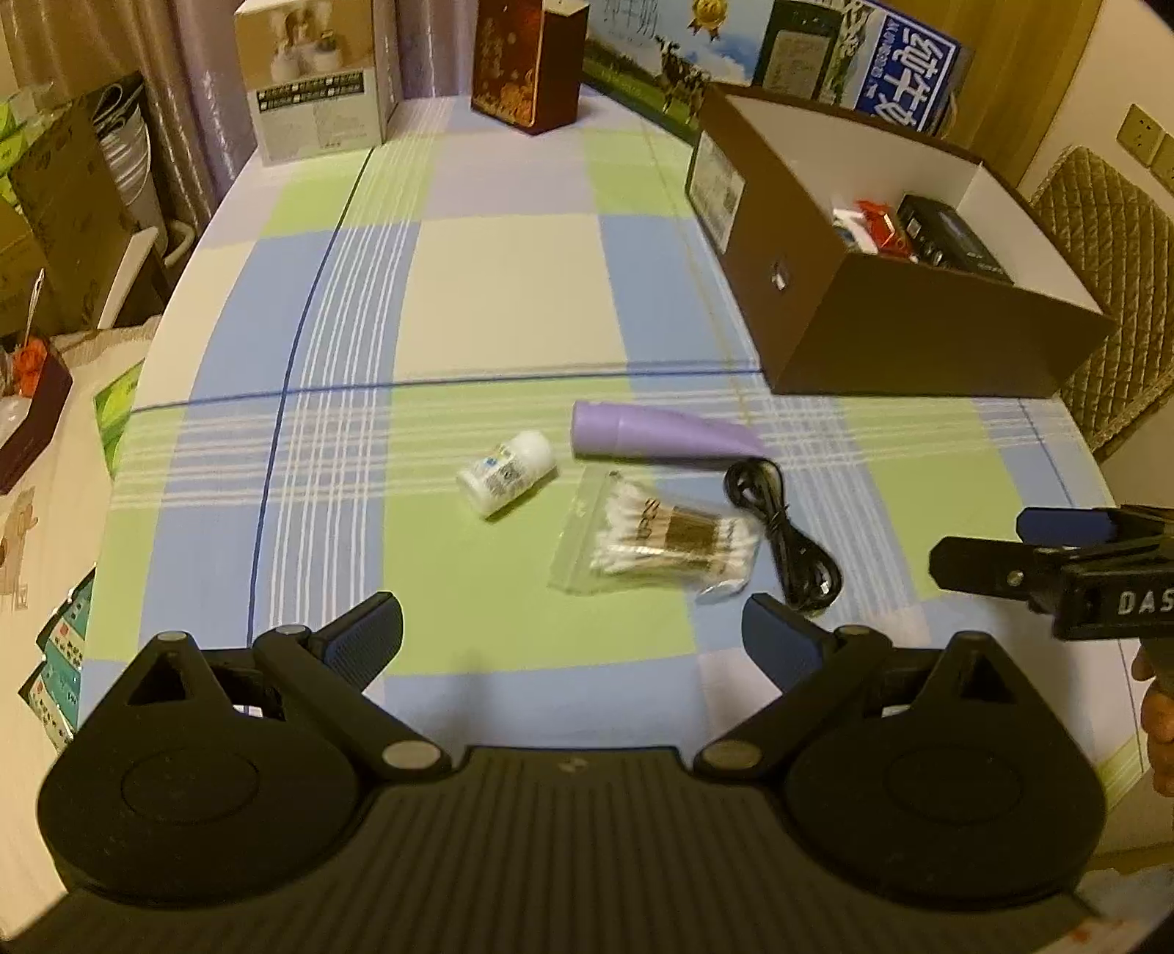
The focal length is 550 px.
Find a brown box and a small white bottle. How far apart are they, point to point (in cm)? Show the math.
Brown box: pixel (918, 346), depth ~ 30.4 cm
Small white bottle: pixel (506, 471), depth ~ 26.8 cm
Offset across the image ~ 27.3 cm
Depth offset = 30.4 - 26.8 = 3.6 cm
Distance = sqrt(offset across the image**2 + depth offset**2) = sqrt(27.3**2 + 3.6**2) = 27.5 cm
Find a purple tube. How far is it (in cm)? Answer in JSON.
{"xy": [661, 436], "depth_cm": 29.1}
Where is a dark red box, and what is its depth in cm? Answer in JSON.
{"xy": [530, 62], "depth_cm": 42.4}
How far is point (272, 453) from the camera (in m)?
0.287
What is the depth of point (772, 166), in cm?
29.5
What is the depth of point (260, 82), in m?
0.361
